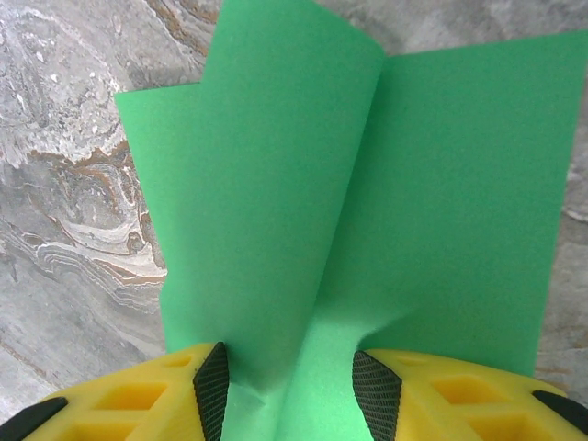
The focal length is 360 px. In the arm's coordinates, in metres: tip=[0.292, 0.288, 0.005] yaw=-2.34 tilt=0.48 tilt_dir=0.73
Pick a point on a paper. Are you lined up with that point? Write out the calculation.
Paper: at (367, 184)
Going straight down, the gripper lands at: (304, 348)
Error right in the picture ≈ 0.015 m
Error up in the picture ≈ 0.048 m
Picture right, in the arm's axes = (cos(yaw), sin(yaw)) = (cos(-2.34), sin(-2.34)) = (-0.696, -0.718)
Picture up, in the arm's axes = (-sin(yaw), cos(yaw)) = (0.718, -0.696)
Move = error right * picture right + error up * picture up = 0.015 * (-0.696, -0.718) + 0.048 * (0.718, -0.696) = (0.024, -0.044) m
Target = tip + move = (0.292, 0.288) + (0.024, -0.044) = (0.316, 0.244) m
Length of the move = sqrt(0.024^2 + (-0.044)^2) = 0.050 m
Lined up (within 0.02 m)? 0.050 >= 0.02, so no
